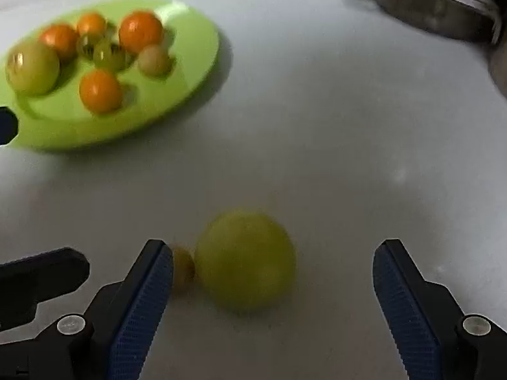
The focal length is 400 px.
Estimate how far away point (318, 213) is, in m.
0.232
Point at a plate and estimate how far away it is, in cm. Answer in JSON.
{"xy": [53, 121], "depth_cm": 27.4}
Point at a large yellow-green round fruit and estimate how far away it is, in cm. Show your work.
Position in the image: (243, 252)
Opposite edges: (195, 261), (295, 261)
Apparent size = 295 − 195 = 100 px
Physical size ≈ 4.6 cm
Distance from the camera = focal length × physical size ÷ apparent size = 400 × 4.6 ÷ 100 = 18.4 cm
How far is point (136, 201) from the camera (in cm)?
23.5
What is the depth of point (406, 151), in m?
0.268
